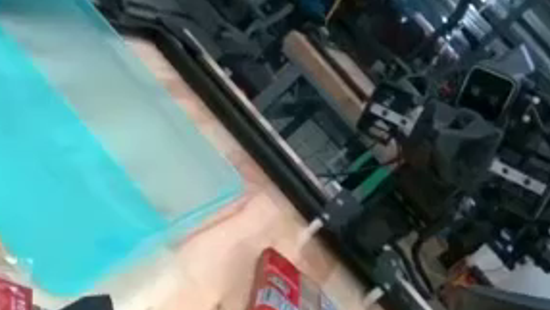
I want to know how far the point at x=183, y=31 is from the camera. Measure in cm. Leave out the unit.
81.3
which is nearer, the point at x=414, y=178 or the point at x=262, y=162
point at x=414, y=178
From the camera's point of view, is the point at x=164, y=205 or the point at x=520, y=139 farther away?
point at x=520, y=139
Range to the point at x=10, y=114 (cm)? Leave out the unit.
30.1
